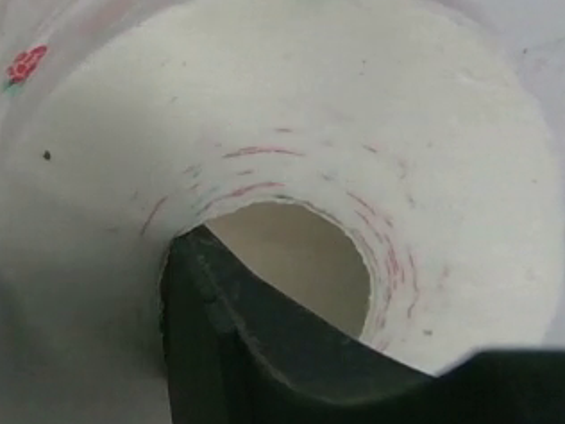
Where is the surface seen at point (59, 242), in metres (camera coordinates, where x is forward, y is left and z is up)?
(0.122, 0.036, -0.005)

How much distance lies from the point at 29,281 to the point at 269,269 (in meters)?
0.046

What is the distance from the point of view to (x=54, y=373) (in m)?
0.130

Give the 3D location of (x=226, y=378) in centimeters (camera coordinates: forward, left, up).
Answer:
(8.3, 0.6, -1.7)

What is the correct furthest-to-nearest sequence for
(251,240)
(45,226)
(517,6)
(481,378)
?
(517,6) > (251,240) > (45,226) > (481,378)

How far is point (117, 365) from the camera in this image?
134 mm

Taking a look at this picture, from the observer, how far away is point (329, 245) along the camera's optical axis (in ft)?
0.481

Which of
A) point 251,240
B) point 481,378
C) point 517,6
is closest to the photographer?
point 481,378

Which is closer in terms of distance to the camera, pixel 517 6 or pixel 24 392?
pixel 24 392

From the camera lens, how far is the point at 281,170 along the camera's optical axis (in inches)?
5.21

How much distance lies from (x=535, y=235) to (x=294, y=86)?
0.055m

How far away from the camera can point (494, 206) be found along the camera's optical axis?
148 mm

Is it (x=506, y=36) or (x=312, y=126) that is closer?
(x=312, y=126)

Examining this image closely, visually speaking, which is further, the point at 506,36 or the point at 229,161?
the point at 506,36

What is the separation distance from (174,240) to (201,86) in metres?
0.025

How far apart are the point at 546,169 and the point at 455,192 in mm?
16

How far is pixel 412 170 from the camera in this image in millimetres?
140

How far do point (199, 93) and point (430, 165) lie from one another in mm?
43

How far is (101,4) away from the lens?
127 mm

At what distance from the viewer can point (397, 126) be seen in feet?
0.444

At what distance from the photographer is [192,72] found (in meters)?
0.119

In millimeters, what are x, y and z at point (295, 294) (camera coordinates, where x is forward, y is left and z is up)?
(152, -2, -15)

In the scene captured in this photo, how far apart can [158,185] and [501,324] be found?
0.072 m
